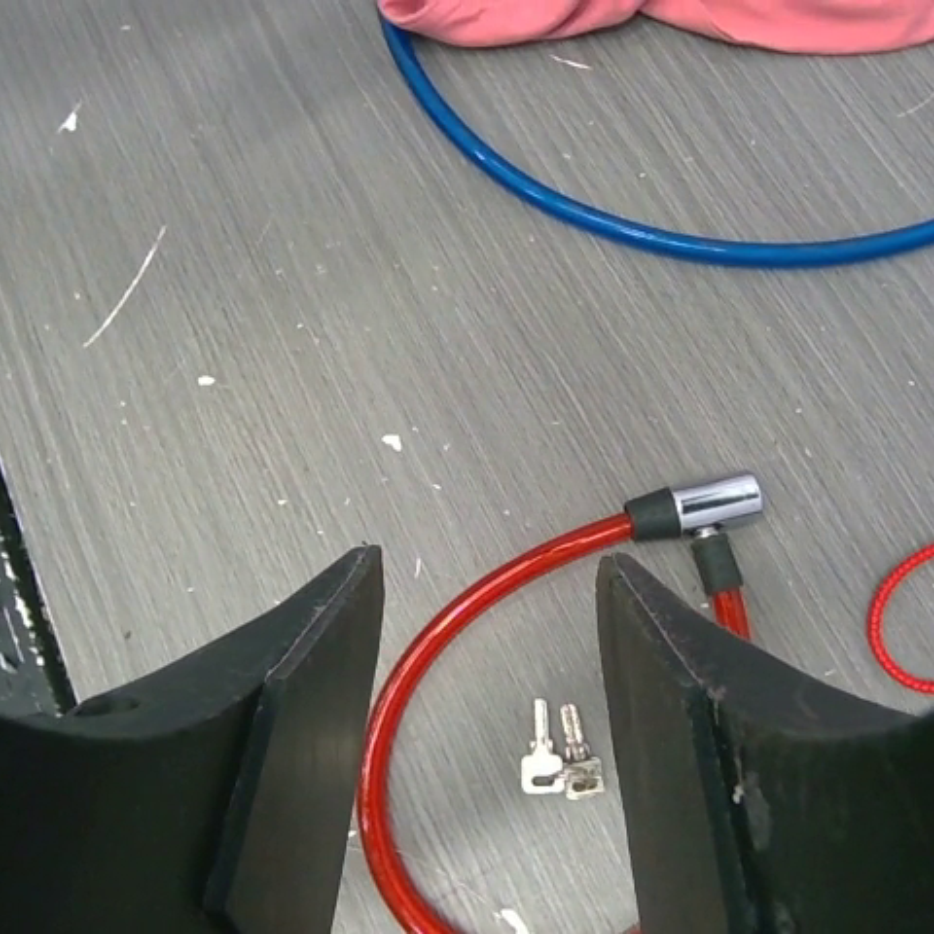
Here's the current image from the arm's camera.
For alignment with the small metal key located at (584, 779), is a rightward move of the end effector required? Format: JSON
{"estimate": true}
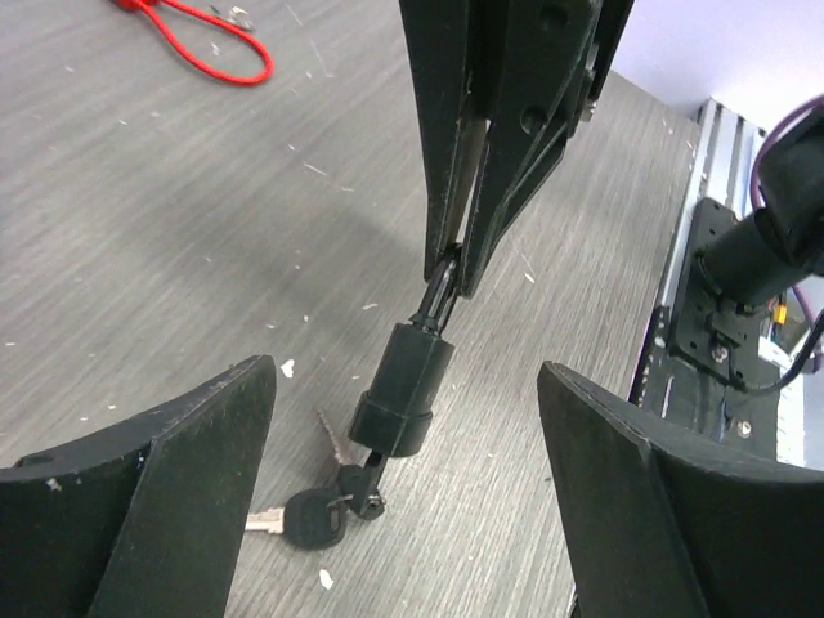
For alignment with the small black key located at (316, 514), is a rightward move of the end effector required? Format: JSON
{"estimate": false}
